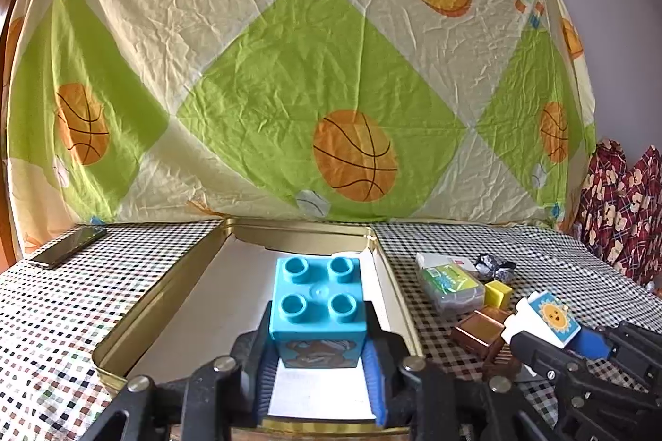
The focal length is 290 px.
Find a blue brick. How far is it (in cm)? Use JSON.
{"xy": [318, 317], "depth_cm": 9.0}
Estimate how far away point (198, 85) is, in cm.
39.4
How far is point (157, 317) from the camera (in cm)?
20.5
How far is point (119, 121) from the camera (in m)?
0.389
